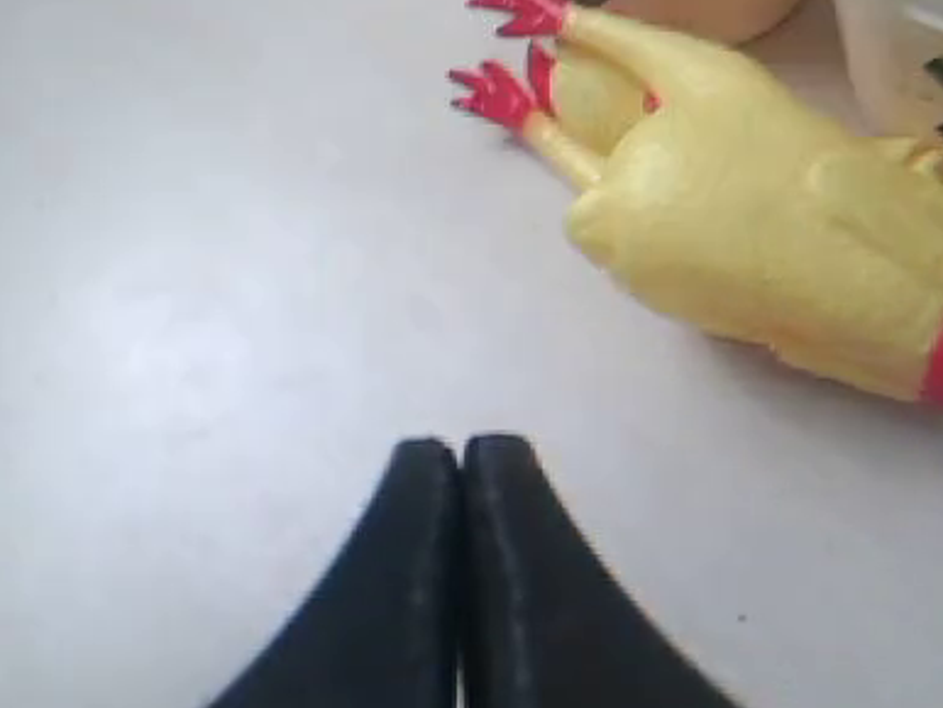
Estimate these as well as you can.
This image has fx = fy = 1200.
In a mirrored copy of the camera image, which side of the chicken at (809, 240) would the red feet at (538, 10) appear on: left or right? Answer: Right
If a hook dragged the chicken horizontally until it lined up with the picture's centre, would it move left or right? Answer: Left
